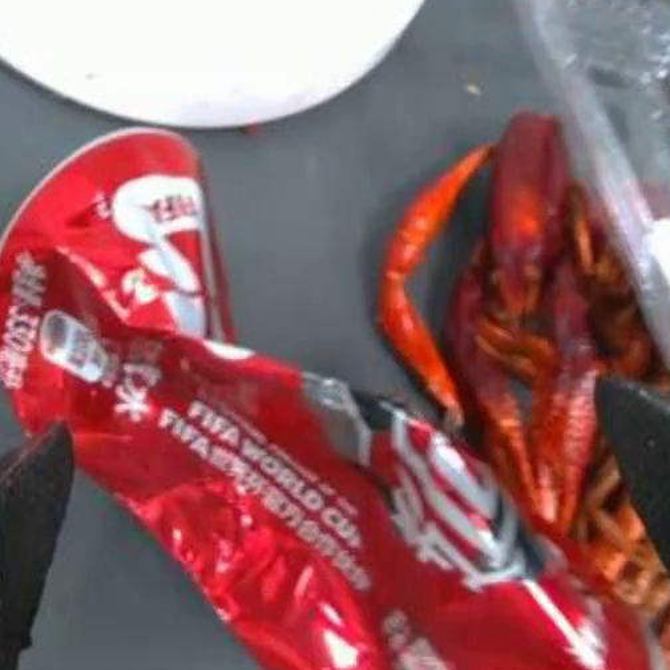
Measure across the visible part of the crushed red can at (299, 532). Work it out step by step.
Physical size ≈ 5.3 cm
Opposite edges: (216, 611), (419, 419)
Size in pixels = √((419 − 216)² + (611 − 419)²) = 279 px
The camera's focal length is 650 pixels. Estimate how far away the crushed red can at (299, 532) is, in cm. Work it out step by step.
Depth = focal length × physical size ÷ size in pixels = 650 × 5.3 ÷ 279 = 12.3 cm
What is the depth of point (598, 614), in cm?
11.8
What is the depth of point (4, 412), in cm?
16.1
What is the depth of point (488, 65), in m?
0.229
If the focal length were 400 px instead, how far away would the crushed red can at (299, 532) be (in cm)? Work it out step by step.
Depth = focal length × physical size ÷ size in pixels = 400 × 5.3 ÷ 279 = 7.6 cm
